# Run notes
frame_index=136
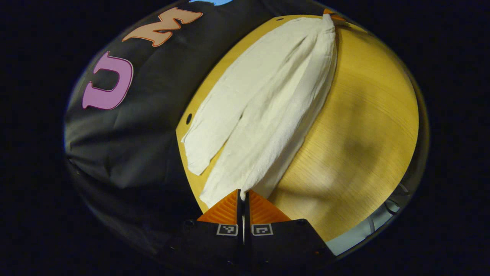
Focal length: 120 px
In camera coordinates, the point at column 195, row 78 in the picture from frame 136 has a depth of twenty inches.
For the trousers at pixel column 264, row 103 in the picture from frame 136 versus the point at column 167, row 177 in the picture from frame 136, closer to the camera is the trousers at pixel column 264, row 103 in the picture from frame 136.
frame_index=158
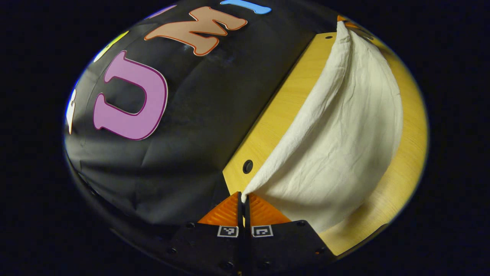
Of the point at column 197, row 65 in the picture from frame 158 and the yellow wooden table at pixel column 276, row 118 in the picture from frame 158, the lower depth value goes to the point at column 197, row 65 in the picture from frame 158.
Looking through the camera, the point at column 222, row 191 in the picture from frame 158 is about twenty-one inches away.
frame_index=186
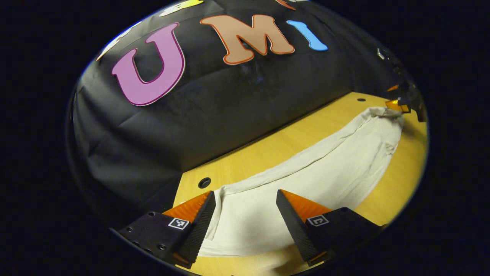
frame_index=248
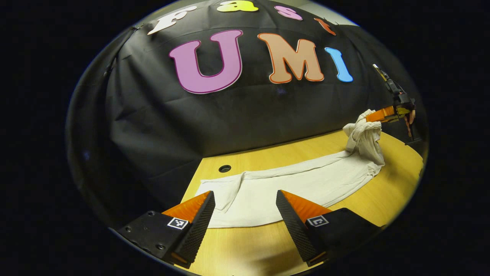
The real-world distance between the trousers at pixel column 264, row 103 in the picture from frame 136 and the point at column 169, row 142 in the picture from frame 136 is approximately twenty-four inches.
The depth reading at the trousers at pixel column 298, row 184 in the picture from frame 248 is twelve inches.
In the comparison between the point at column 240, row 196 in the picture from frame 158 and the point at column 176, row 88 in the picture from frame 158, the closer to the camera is the point at column 240, row 196 in the picture from frame 158.
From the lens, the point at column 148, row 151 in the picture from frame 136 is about twenty inches away.
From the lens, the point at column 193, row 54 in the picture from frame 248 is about thirteen inches away.
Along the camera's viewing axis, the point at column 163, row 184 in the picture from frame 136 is twenty-four inches out.
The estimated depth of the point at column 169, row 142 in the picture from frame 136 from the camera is twenty-three inches.
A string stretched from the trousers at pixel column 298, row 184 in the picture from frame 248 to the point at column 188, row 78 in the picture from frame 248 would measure twenty-three inches.
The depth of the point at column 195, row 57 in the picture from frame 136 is sixteen inches.
